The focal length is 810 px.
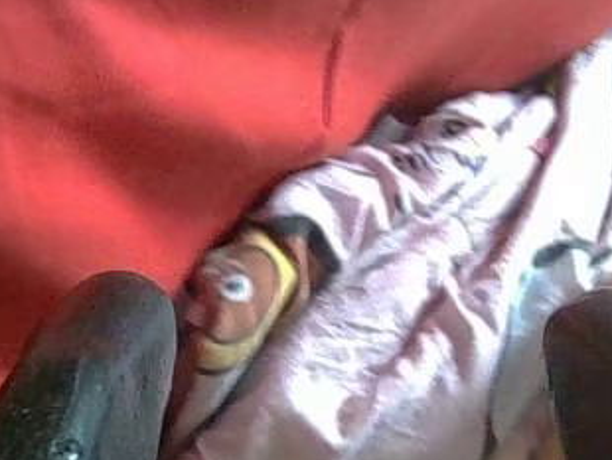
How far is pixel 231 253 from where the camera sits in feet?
1.087

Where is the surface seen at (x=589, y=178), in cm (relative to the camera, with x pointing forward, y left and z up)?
(47.5, -16.9, 3.0)

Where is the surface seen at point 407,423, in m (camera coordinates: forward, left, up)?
(0.347, -0.045, -0.086)

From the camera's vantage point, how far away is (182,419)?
335 millimetres

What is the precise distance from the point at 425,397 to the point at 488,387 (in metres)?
0.033

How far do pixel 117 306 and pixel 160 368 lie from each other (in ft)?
0.033

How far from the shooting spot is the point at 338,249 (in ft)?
1.195

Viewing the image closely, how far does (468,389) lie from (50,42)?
27.9cm

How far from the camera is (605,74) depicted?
0.629 metres

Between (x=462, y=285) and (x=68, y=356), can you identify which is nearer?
(x=68, y=356)

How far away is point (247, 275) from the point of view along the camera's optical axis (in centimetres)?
32.3

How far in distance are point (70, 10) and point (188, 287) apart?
0.204 m

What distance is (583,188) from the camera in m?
0.460

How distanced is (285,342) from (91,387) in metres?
0.279

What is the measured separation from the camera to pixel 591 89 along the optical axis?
0.579 meters

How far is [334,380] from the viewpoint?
1.137 feet

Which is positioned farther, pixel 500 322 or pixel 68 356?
pixel 500 322

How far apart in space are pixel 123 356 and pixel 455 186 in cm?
36.0

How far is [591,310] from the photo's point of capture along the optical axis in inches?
3.75

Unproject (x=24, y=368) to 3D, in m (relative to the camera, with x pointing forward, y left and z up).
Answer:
(0.075, 0.027, -0.013)
